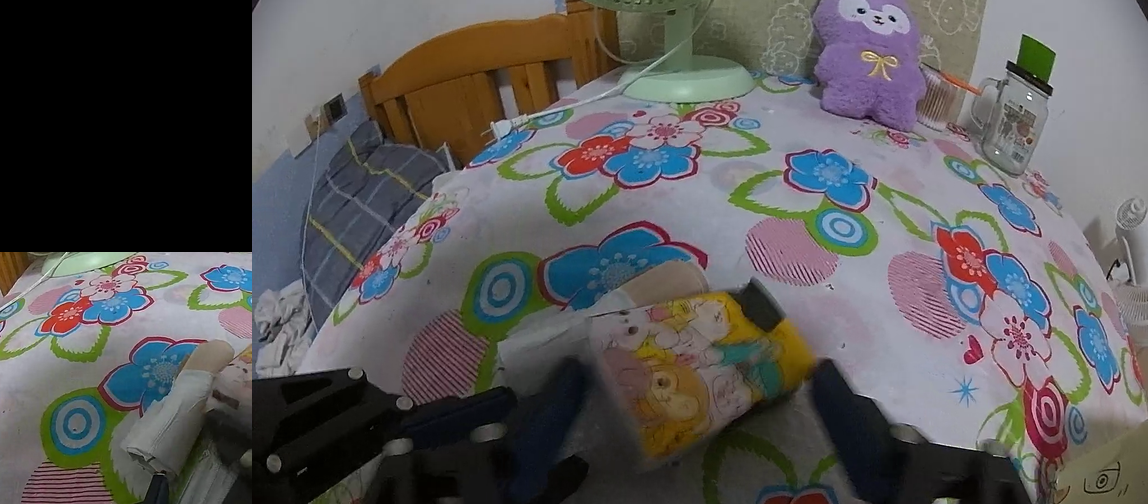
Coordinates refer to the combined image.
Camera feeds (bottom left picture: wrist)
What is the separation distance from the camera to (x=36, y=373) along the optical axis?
212 mm

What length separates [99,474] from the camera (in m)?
0.137

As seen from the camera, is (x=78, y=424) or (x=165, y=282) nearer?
(x=78, y=424)

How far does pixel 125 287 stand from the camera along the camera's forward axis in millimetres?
297

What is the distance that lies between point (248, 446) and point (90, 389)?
12.6 cm

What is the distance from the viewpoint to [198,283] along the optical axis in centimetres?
27.8

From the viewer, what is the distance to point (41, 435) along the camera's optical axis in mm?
166

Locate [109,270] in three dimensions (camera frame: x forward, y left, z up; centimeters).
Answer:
(35.6, 3.2, 15.4)

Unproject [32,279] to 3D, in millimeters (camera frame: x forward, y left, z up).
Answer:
(403, 165, 165)

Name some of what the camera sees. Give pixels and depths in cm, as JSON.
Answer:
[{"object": "flowered tablecloth", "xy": [156, 297], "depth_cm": 26.6}]

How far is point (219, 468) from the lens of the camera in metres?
0.121

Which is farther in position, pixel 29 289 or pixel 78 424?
pixel 29 289

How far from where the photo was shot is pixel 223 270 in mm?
297

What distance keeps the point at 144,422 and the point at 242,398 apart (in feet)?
0.183

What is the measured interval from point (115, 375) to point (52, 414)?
5.2 cm

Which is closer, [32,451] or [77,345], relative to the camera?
[32,451]

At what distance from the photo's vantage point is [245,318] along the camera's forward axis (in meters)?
0.213

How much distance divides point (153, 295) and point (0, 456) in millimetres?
209
